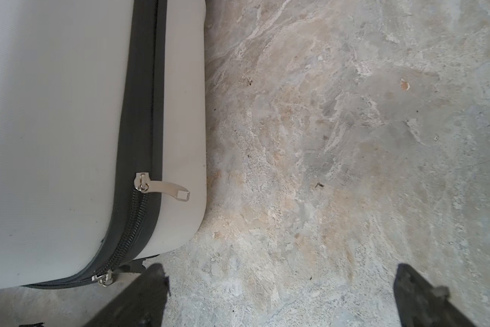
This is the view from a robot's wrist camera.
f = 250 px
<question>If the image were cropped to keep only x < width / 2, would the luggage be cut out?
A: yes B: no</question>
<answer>B</answer>
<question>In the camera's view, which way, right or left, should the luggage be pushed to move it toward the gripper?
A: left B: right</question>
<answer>B</answer>
